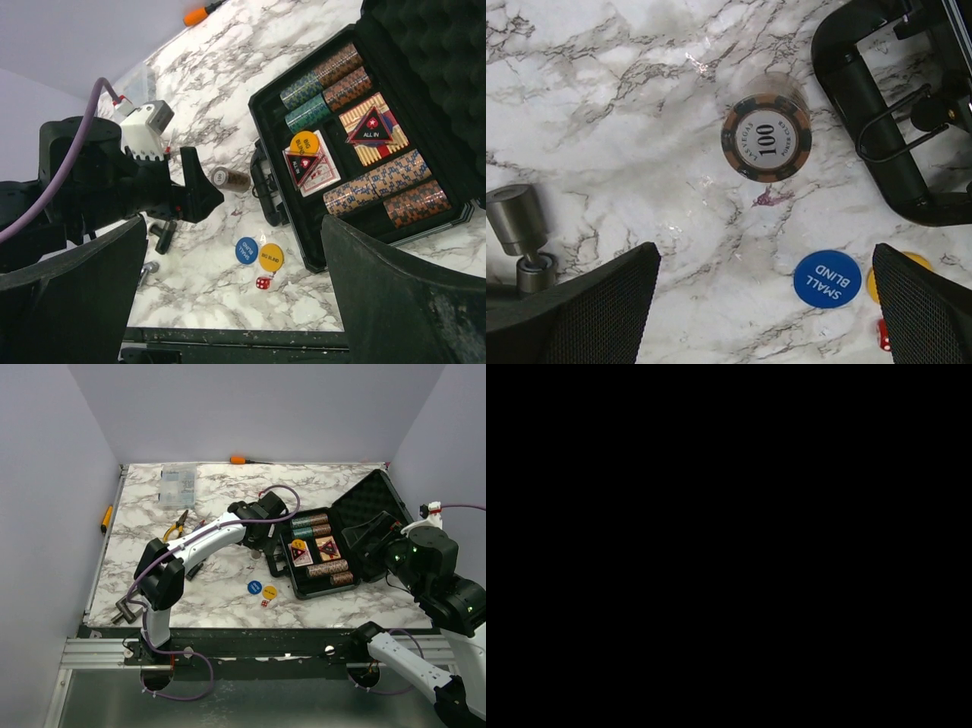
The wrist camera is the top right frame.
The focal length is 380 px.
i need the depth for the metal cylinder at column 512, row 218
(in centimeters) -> about 23.7 cm
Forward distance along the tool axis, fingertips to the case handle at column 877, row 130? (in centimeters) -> about 8.1 cm
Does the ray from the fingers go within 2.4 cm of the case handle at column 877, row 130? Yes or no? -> no
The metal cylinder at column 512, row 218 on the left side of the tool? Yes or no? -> yes
